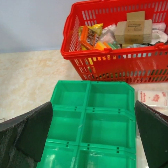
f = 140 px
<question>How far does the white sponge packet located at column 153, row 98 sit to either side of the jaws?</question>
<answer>222 mm to the right.</answer>
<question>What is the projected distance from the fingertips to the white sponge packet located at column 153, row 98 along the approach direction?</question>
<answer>216 mm ahead.</answer>
